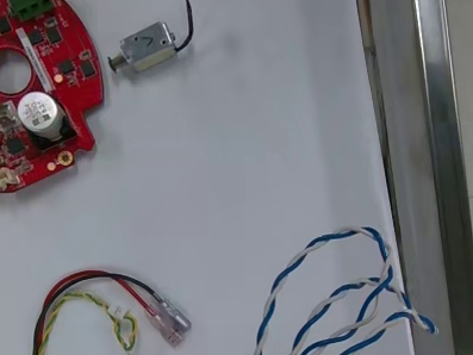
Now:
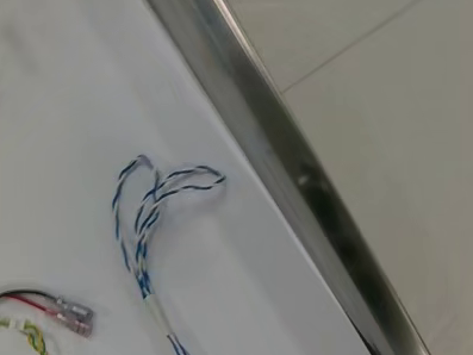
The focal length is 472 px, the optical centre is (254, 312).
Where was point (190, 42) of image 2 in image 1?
[394, 131]
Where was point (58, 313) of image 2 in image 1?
[157, 315]
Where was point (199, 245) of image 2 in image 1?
[318, 307]
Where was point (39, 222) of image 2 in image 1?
[178, 223]
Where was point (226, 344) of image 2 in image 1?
out of view
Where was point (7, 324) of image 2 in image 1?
[100, 304]
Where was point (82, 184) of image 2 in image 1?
[235, 207]
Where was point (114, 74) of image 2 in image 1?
[310, 125]
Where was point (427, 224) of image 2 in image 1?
out of view
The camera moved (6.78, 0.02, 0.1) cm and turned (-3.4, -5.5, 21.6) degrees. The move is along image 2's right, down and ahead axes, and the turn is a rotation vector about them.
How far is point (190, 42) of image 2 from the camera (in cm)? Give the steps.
Match in image 1: (394, 131)
Lens distortion: small
With the camera's turn undone = (394, 131) rotated by (3.4, 5.5, -21.6) degrees = (361, 43)
Parallax in x = 361 - 190 = 171 px
Pixels from centre = 361 - 254 = 107 px
Depth = (focal length * move right - pixels from centre * move ahead) / parallax = (472 * 6.78 - 107 * 0.1) / 171 = (3200.16 - 10.7) / 171 = 3189.46 / 171 = 18.7 cm
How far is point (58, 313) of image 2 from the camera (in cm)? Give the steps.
Match in image 1: (157, 315)
Lens distortion: small
With the camera's turn undone = (157, 315) rotated by (3.4, 5.5, -21.6) degrees = (205, 314)
Parallax in x = 205 - 58 = 147 px
Pixels from centre = 205 - 254 = -49 px
Depth = (focal length * move right - pixels from centre * move ahead) / parallax = (472 * 6.78 - (-49) * 0.1) / 147 = (3200.16 - (-4.9)) / 147 = 3205.06 / 147 = 21.8 cm
